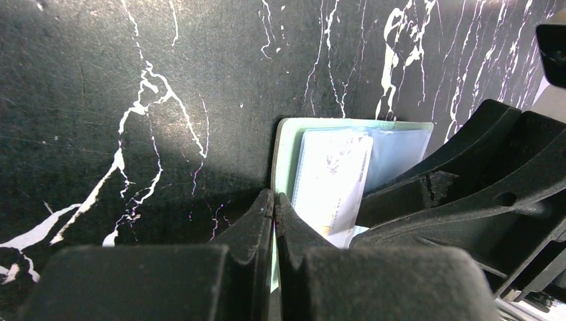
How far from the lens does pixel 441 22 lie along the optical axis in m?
0.213

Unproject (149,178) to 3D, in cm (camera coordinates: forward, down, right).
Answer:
(10.7, 0.6, -4.8)

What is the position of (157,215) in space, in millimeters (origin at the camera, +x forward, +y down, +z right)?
(114, 21, -48)

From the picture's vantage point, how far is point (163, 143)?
0.106m

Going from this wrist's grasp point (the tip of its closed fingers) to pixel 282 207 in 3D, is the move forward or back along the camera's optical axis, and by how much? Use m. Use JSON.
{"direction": "back", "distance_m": 0.032}

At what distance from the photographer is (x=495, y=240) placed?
15.7 cm

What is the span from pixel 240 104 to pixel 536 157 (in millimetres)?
144

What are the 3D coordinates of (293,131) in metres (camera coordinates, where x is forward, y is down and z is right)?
(0.142, -0.016, 0.008)

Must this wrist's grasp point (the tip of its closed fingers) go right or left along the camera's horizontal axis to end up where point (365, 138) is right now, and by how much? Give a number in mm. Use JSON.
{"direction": "right", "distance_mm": 55}

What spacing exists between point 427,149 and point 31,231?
0.944ft

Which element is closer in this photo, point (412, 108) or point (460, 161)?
point (460, 161)

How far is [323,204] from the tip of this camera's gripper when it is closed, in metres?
0.034

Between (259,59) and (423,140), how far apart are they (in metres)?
0.180

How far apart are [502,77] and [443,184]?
0.280 metres

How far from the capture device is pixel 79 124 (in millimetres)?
88

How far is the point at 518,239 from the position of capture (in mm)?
148

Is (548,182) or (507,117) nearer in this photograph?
(548,182)

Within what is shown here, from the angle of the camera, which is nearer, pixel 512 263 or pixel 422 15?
pixel 512 263

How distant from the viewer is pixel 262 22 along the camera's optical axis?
0.384 feet

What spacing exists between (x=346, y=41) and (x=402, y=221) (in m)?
0.102

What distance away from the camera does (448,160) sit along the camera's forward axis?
0.585 feet

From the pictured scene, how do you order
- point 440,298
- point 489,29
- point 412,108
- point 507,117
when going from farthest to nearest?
point 489,29, point 412,108, point 507,117, point 440,298

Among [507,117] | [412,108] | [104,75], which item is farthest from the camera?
[412,108]

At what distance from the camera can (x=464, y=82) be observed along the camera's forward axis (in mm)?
280

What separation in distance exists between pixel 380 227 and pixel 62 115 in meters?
0.155

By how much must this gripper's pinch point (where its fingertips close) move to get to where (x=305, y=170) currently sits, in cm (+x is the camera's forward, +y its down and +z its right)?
(0.0, -1.4, 1.7)

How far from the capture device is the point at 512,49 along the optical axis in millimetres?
347
